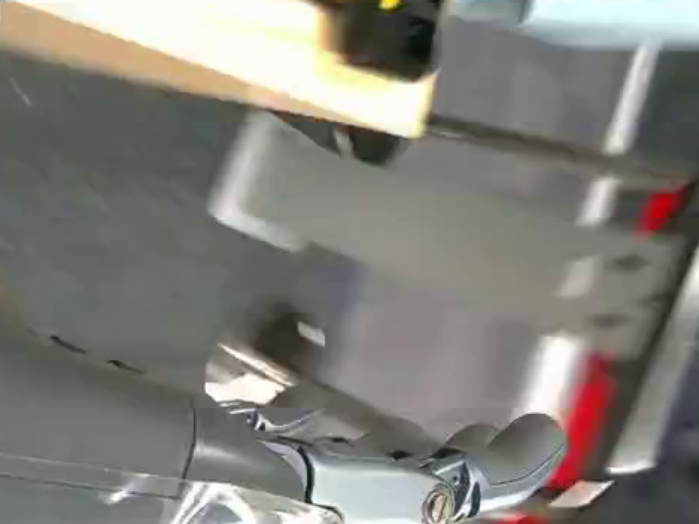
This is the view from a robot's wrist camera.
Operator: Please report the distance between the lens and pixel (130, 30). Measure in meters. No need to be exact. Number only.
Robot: 0.47
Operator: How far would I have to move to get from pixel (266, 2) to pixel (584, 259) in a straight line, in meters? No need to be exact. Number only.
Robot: 0.73
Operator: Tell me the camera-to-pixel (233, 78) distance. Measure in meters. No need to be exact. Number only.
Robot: 0.57
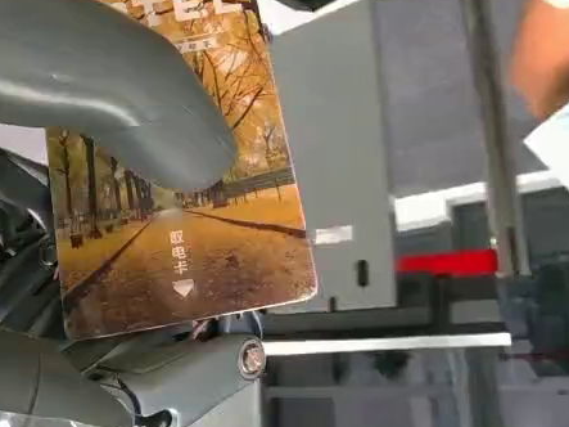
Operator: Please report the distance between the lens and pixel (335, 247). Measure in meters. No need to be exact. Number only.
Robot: 0.98
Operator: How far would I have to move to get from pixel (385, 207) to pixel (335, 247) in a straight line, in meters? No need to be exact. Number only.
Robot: 0.11
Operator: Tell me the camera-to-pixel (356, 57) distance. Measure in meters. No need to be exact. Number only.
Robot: 1.15
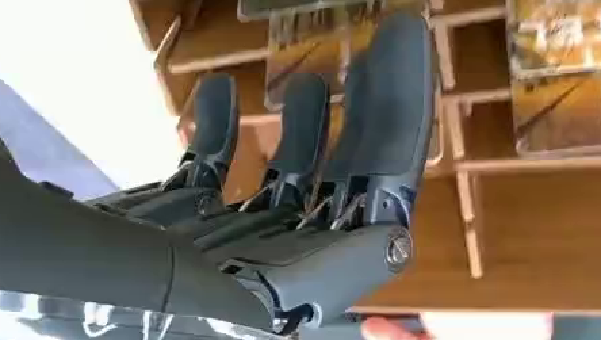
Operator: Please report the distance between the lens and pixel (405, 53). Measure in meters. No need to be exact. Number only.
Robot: 0.13
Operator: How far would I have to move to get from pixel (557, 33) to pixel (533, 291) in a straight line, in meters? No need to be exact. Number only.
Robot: 0.11
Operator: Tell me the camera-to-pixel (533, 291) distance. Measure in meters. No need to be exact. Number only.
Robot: 0.22
